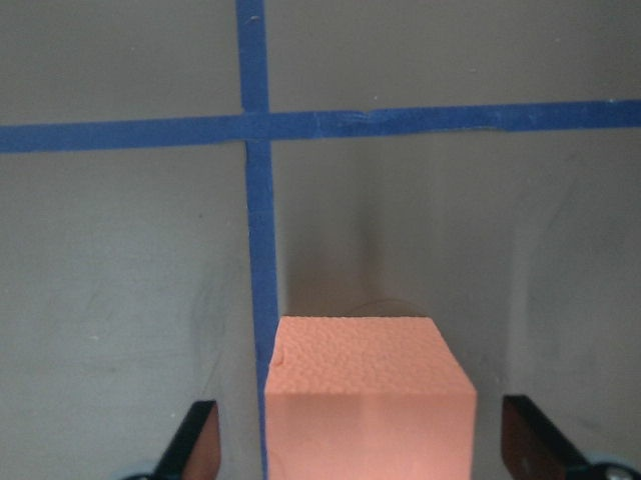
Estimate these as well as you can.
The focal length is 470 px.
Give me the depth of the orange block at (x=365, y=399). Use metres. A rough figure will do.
0.13 m, roughly.
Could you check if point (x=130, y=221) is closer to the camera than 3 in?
no
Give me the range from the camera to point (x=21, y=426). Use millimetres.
That's 191 mm.
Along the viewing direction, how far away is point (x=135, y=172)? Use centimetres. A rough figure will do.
Maybe 17 cm.
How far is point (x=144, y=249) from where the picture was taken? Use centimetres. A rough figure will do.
I'd estimate 18 cm.
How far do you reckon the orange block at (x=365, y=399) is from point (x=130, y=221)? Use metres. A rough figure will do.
Just about 0.11 m.
